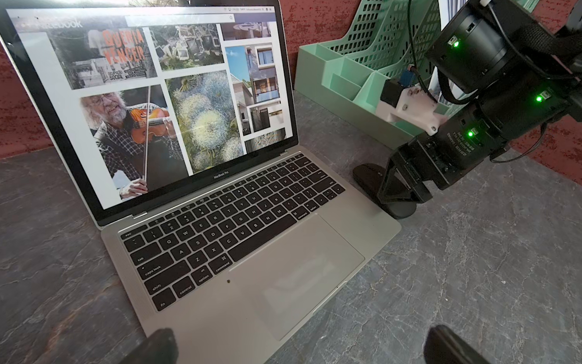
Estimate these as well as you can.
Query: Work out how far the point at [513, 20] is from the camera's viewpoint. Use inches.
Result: Depth: 8.6 in.
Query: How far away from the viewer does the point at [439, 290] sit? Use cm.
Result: Approximately 29.9 cm.
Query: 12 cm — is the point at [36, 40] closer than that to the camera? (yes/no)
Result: No.
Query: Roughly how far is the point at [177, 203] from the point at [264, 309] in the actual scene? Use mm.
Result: My estimate is 169 mm.
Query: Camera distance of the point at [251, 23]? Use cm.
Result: The camera is 36.4 cm from the point at [251, 23].
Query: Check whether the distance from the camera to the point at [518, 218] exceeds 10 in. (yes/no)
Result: Yes.
